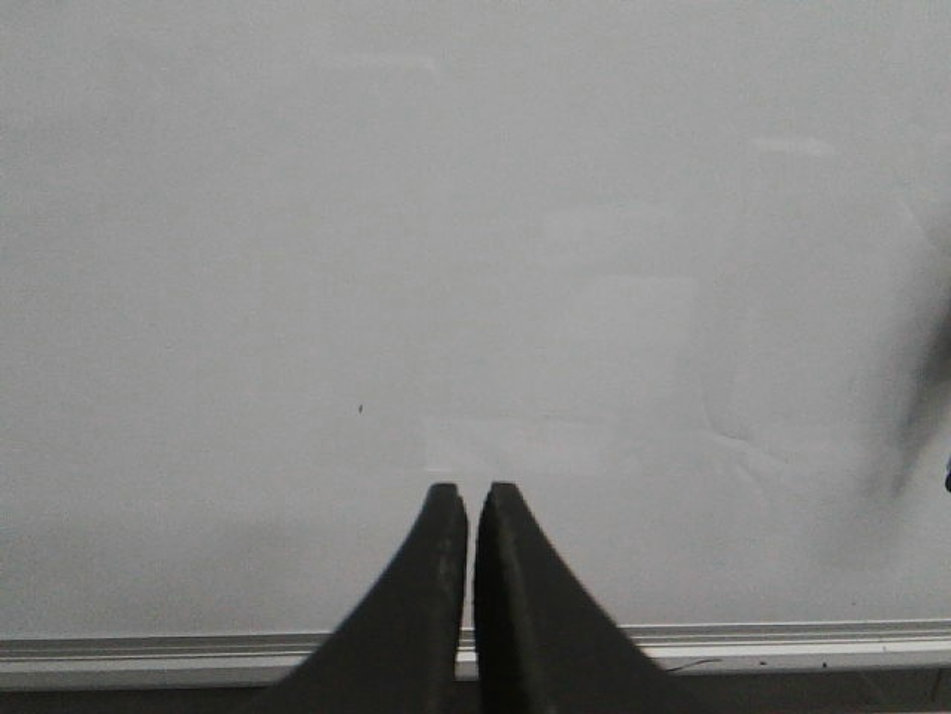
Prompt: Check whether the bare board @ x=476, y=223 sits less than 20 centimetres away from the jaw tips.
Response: Yes.

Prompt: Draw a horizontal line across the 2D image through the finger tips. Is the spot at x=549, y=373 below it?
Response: No.

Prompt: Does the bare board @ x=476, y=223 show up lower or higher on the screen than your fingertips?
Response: Higher.

